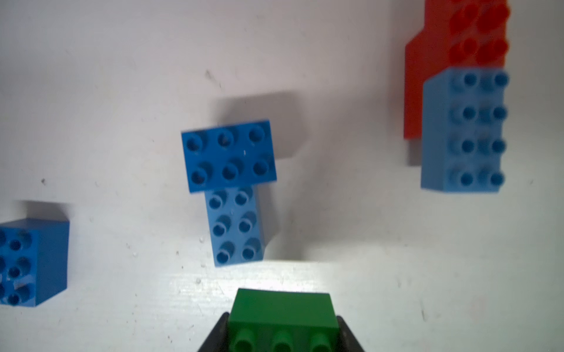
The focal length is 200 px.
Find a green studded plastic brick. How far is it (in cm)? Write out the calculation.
Pixel: (277, 321)
Endpoints: (228, 320), (336, 320)
Size in pixels = 336 - 228 = 108 px
Actual size ≈ 4.3 cm
Depth = focal length × actual size / size in pixels = 200 × 4.3 / 108 = 8.0 cm
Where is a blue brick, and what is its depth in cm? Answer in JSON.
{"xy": [465, 110], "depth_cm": 10.8}
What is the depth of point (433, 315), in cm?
15.1
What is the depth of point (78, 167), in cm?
14.0
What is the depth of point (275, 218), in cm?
14.6
